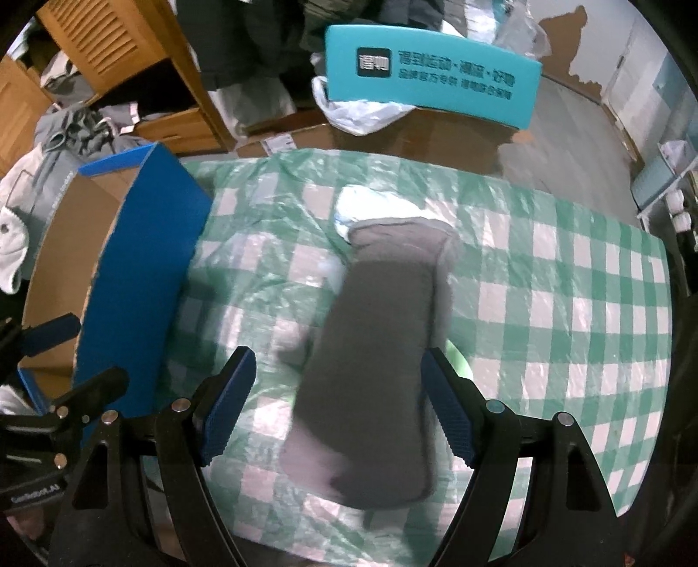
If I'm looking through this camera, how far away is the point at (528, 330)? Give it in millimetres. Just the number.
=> 203
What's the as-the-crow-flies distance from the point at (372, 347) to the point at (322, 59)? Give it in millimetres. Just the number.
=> 545
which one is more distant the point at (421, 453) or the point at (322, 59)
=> point at (322, 59)
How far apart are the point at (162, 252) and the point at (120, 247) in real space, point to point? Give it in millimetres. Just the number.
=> 53
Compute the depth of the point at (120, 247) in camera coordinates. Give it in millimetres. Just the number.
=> 162
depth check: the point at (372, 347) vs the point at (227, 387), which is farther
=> point at (372, 347)
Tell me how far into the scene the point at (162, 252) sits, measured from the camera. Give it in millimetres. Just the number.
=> 214
